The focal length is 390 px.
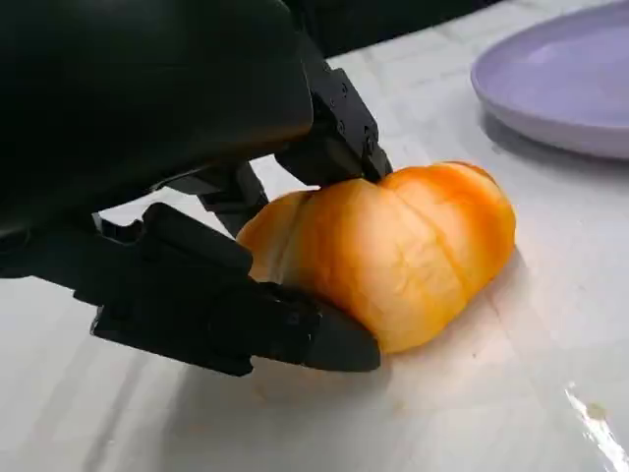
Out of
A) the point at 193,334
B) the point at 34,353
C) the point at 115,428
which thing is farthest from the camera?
the point at 34,353

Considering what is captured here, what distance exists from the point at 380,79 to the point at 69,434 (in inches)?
15.07

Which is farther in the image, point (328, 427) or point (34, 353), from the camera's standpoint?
point (34, 353)

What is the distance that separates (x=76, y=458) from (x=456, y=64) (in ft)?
1.316

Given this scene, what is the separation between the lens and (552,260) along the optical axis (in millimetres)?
155

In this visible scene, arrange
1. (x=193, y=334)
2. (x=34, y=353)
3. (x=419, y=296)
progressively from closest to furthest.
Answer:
(x=193, y=334)
(x=419, y=296)
(x=34, y=353)

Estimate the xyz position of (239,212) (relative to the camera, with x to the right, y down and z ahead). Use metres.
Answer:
(-0.032, -0.010, 0.155)

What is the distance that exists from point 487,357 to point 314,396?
0.062 metres

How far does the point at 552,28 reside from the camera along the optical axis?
10.86 inches

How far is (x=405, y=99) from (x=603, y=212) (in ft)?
0.678

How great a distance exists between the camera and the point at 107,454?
14.3 centimetres

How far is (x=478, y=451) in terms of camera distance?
10.9 centimetres

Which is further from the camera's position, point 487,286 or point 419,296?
point 487,286

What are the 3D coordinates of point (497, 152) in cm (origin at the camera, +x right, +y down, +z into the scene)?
(10.5, -5.0, 22.7)

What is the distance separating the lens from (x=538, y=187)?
19.3cm

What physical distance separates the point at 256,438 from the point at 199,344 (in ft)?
0.209

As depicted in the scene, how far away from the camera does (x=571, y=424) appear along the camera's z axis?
10.8cm

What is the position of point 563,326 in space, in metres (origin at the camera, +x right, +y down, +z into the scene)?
(0.084, 0.031, 0.132)

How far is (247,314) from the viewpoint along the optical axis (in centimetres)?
9.3

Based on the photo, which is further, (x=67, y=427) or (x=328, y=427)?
(x=67, y=427)

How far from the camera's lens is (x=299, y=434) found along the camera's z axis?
0.129 meters

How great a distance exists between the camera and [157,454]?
5.44 inches

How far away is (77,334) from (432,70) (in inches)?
14.32
